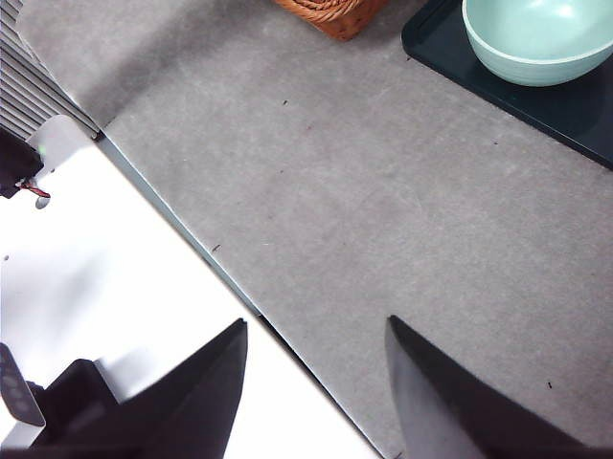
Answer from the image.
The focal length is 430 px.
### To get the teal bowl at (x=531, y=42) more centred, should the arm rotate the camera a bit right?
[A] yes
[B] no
A

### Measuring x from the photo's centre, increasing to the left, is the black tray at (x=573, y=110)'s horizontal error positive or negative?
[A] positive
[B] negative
B

